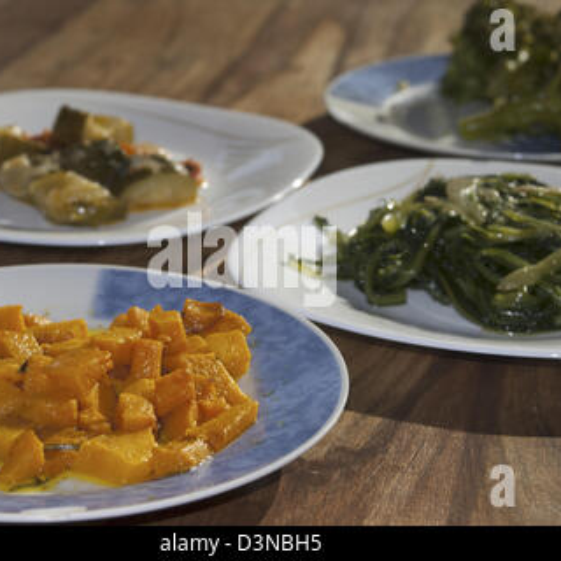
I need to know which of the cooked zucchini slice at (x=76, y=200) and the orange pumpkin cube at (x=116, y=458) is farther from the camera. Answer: cooked zucchini slice
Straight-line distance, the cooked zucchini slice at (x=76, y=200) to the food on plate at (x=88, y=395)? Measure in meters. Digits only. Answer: 0.272
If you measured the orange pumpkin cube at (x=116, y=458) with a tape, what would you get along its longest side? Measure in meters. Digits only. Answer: 0.035
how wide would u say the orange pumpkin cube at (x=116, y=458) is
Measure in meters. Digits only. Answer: 0.021
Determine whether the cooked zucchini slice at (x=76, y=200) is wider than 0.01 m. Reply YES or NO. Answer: YES
